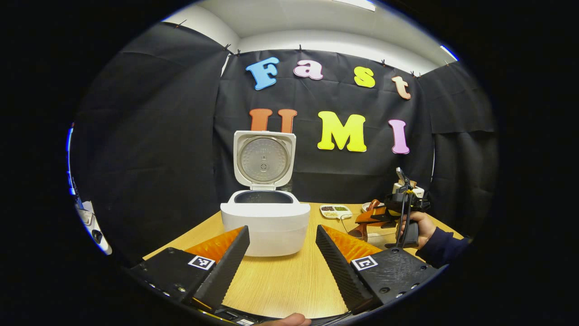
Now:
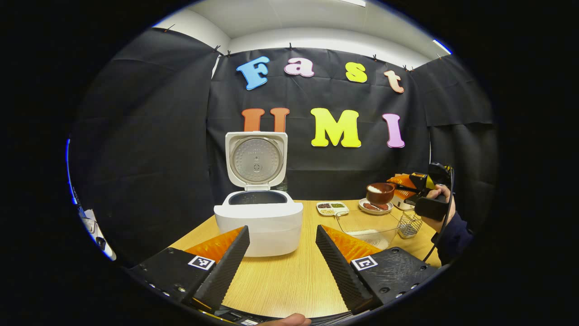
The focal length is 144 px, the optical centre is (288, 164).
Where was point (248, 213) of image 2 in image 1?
[254, 212]
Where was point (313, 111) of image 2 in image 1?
[320, 114]
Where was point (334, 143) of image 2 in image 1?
[340, 147]
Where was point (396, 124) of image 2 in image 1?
[402, 130]
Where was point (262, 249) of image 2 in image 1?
[263, 249]
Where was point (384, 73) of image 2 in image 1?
[392, 79]
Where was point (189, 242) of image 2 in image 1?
[189, 242]
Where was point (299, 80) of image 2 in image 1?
[308, 82]
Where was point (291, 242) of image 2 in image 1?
[294, 243]
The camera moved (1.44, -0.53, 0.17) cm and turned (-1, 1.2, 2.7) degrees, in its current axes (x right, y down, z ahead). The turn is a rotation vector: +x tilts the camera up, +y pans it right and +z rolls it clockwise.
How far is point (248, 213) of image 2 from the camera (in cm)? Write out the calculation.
Same point in image 1: (254, 212)
Lens distortion: too large to triangulate
Depth by eye: about 30.3 cm
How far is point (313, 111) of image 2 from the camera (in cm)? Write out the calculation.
Same point in image 1: (320, 114)
Lens distortion: too large to triangulate
Depth by eye: about 86.8 cm
